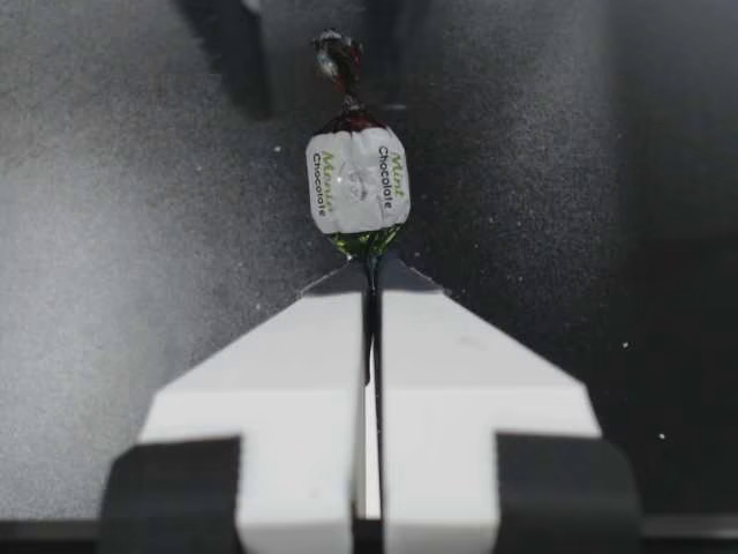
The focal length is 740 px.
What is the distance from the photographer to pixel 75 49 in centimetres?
36.8

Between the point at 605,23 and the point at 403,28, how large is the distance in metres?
0.100

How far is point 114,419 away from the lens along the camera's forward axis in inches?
12.94

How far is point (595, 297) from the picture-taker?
333 mm

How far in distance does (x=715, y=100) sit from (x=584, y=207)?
0.277ft

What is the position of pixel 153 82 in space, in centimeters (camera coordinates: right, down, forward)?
(-10.4, -10.1, 36.2)

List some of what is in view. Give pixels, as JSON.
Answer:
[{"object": "candy", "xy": [358, 179]}]

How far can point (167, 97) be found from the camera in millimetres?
360

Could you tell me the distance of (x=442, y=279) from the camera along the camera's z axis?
13.26 inches

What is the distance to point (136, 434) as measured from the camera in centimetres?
32.7

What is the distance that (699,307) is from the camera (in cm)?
33.0

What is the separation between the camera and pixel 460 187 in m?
0.346

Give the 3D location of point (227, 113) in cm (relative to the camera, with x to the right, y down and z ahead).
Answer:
(-6.7, -8.5, 35.7)

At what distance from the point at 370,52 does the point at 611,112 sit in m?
0.120

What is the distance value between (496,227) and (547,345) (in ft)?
0.193
